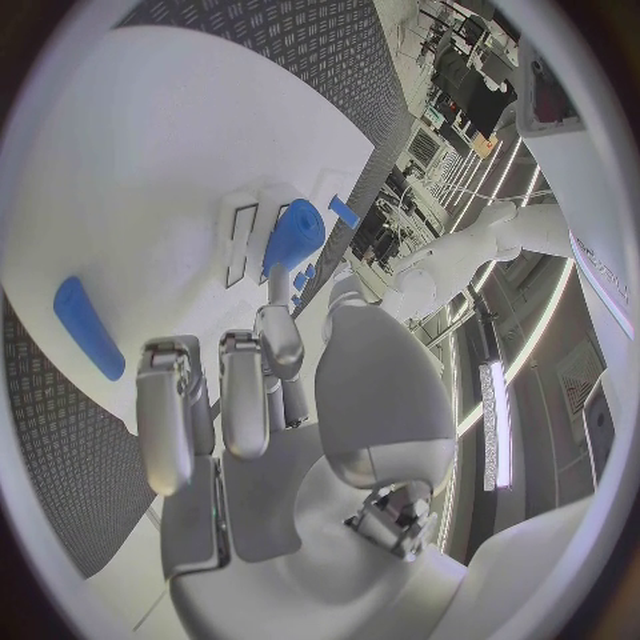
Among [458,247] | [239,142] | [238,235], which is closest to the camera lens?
[239,142]

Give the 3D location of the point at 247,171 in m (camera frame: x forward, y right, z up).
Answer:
(0.090, -0.040, 0.072)

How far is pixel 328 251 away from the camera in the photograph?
0.444m

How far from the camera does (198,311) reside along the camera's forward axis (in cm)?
12.6

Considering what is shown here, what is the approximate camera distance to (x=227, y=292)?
0.151 meters

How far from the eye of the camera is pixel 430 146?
172.6 centimetres

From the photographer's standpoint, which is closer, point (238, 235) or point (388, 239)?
point (238, 235)

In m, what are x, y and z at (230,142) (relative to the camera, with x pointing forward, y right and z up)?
(0.068, -0.043, 0.072)

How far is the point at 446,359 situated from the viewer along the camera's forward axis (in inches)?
83.70

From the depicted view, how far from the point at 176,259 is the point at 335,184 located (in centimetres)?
19.7

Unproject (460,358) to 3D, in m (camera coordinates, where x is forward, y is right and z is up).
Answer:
(2.006, 2.070, -0.439)

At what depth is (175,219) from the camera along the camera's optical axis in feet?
0.224

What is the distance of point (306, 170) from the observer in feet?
0.452

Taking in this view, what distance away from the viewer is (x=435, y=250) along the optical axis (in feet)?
1.007

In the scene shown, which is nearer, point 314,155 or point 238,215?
point 238,215

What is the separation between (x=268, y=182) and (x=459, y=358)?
9.310ft

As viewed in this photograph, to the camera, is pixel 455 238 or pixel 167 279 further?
pixel 455 238

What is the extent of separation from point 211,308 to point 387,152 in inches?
17.17

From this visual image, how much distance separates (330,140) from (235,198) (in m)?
0.109

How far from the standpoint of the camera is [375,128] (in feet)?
0.652

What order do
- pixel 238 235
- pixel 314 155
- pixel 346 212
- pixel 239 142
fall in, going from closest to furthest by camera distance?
pixel 239 142 → pixel 238 235 → pixel 314 155 → pixel 346 212

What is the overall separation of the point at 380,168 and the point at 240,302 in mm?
416

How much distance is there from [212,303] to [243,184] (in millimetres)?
84
